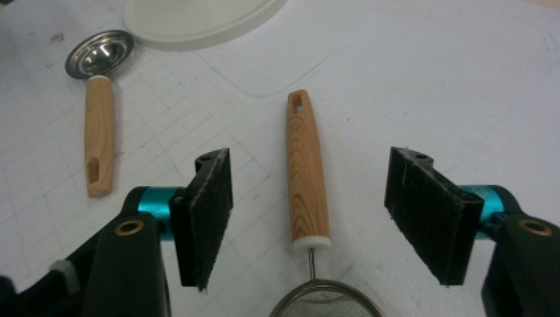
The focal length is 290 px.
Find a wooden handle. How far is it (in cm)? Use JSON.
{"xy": [99, 112], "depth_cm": 24.0}
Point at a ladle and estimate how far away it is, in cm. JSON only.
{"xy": [95, 57], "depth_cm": 29.5}
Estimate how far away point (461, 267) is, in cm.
7.1
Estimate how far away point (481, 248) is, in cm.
15.1
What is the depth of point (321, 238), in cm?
14.9
